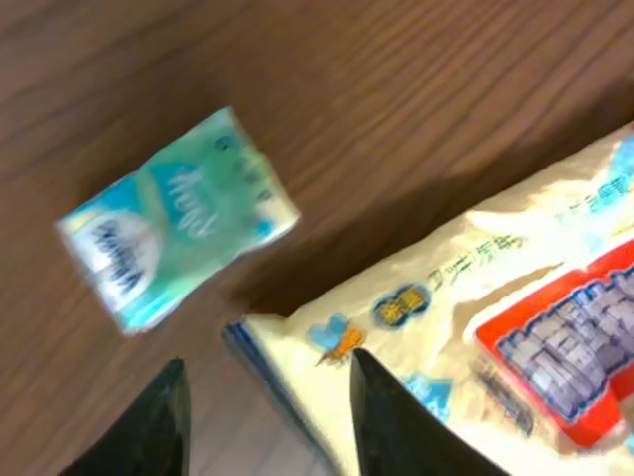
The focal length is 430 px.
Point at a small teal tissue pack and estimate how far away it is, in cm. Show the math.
Location: (177, 218)
Edge pixels: (91, 284), (268, 161)
Apparent size = √((268 - 91)² + (284 - 161)²) = 216 px
Physical size ≈ 7.6 cm
Distance from the camera = focal length × physical size / apparent size = 430 × 7.6 / 216 = 15.1 cm
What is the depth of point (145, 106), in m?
0.185
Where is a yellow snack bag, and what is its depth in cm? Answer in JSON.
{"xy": [527, 304], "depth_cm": 15.2}
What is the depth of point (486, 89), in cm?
19.1
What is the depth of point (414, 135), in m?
0.189
